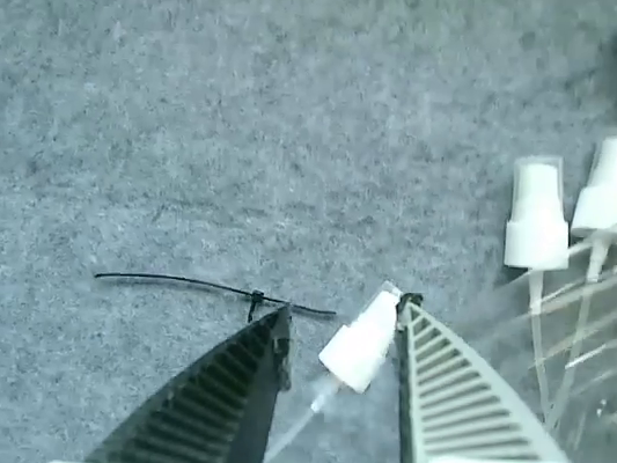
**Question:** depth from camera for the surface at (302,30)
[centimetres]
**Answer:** 24.3 centimetres

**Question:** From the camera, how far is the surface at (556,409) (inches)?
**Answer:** 8.2 inches

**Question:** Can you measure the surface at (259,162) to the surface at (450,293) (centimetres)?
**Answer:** 10.2 centimetres

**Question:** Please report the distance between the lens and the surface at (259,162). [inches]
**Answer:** 9.4 inches

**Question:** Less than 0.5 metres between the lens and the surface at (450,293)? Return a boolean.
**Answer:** True

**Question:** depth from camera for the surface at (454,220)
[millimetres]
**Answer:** 222 millimetres

